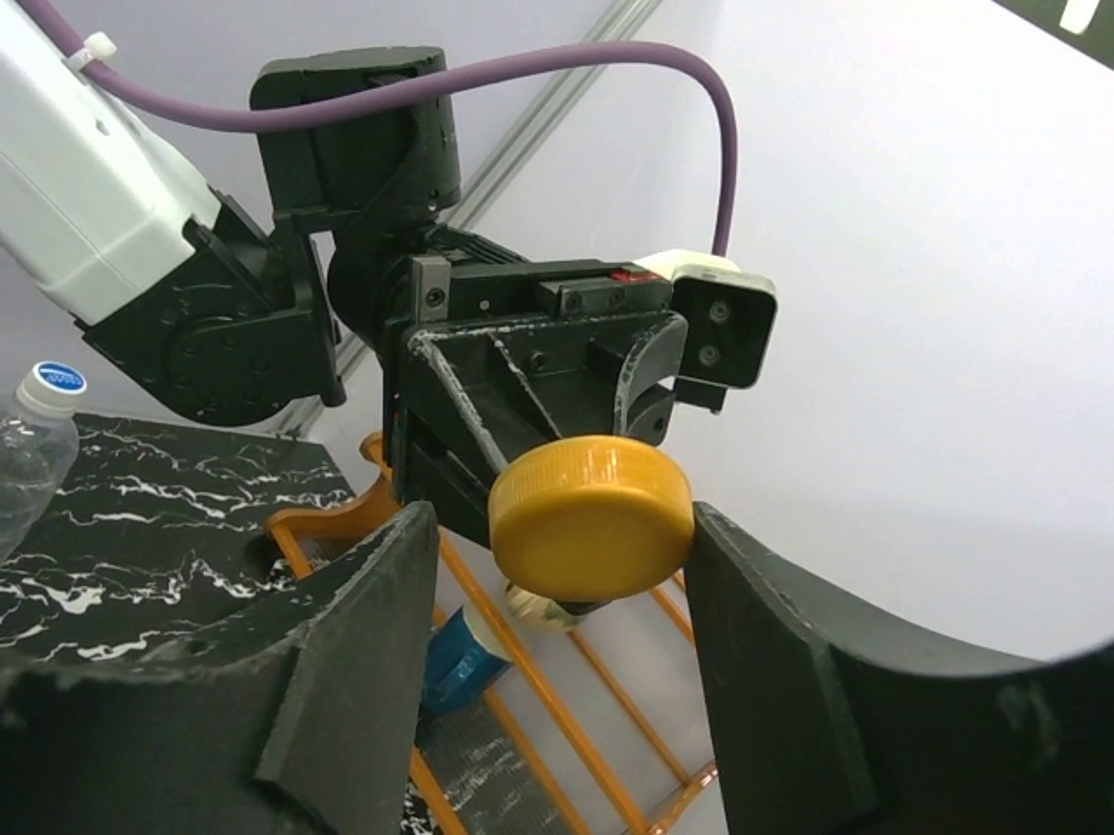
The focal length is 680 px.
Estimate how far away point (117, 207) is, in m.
0.215
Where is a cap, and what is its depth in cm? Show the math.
Location: (589, 514)
Edges: (489, 519), (693, 519)
Size in the image = 693 - 489 = 204 px
Real size ≈ 3.7 cm
Distance = focal length · real size / size in the image = 680 · 3.7 / 204 = 12.3 cm
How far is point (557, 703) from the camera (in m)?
0.632
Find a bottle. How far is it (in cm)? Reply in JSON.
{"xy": [37, 416], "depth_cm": 41.1}
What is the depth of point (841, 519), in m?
0.680
